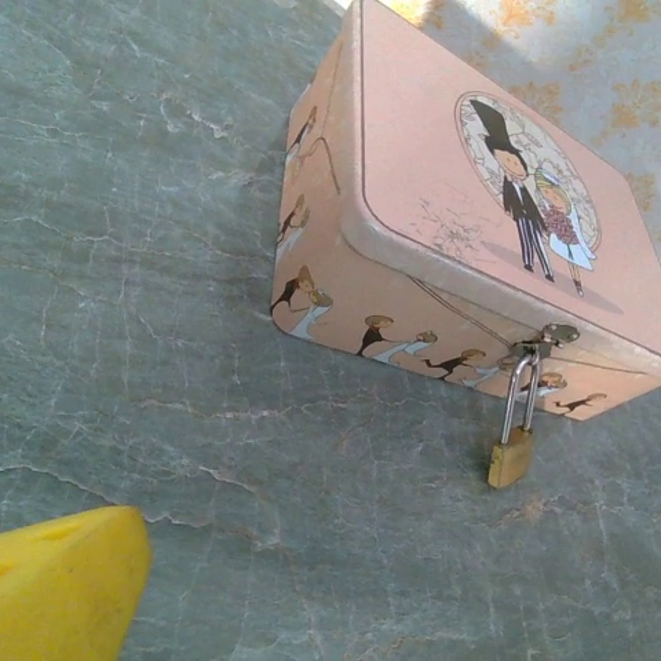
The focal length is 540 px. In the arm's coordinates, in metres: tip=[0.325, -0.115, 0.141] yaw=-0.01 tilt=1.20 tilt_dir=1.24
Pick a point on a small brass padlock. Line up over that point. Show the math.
Small brass padlock: at (511, 456)
Going straight down, the gripper lands at: (168, 625)
Offset right in the picture ≈ 0.148 m
Offset up in the picture ≈ 0.089 m
Picture right, in the arm's axes = (cos(yaw), sin(yaw)) = (cos(-0.01), sin(-0.01)) = (1.000, -0.010)
Picture up, in the arm's axes = (-sin(yaw), cos(yaw)) = (0.010, 1.000)
Move = offset right · picture right + offset up · picture up = 0.148 · (1.000, -0.010) + 0.089 · (0.010, 1.000) = (0.149, 0.088) m
Target = tip + move = (0.325, -0.115) + (0.149, 0.088) = (0.474, -0.027) m
Distance to move = √(0.149² + 0.088²) = 0.173 m
Already lined up (within 0.02 m)? 0.173 ≥ 0.02, so no
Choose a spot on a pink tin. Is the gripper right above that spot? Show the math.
Pink tin: at (481, 234)
Going straight down, the gripper lands at: (168, 625)
Offset right in the picture ≈ 0.071 m
Offset up in the picture ≈ 0.154 m
Picture right, in the arm's axes = (cos(yaw), sin(yaw)) = (cos(-0.01), sin(-0.01)) = (1.000, -0.010)
Picture up, in the arm's axes = (-sin(yaw), cos(yaw)) = (0.010, 1.000)
Move = offset right · picture right + offset up · picture up = 0.071 · (1.000, -0.010) + 0.154 · (0.010, 1.000) = (0.073, 0.153) m
Target = tip + move = (0.325, -0.115) + (0.073, 0.153) = (0.398, 0.038) m
Distance to move = √(0.073² + 0.153²) = 0.170 m
Lined up (within 0.02 m)? 0.170 ≥ 0.02, so no
